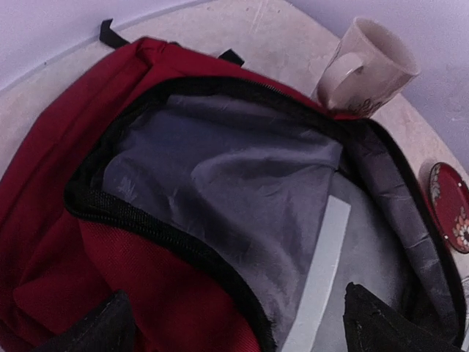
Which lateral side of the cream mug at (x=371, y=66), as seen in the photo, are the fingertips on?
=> Left
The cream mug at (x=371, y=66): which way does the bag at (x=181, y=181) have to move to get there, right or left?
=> Right
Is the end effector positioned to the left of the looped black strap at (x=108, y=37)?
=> Nope
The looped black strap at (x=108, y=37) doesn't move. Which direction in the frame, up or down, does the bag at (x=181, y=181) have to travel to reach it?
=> Up
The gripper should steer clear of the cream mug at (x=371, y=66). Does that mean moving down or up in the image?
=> Down
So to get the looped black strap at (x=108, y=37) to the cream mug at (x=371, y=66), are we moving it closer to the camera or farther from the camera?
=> Closer
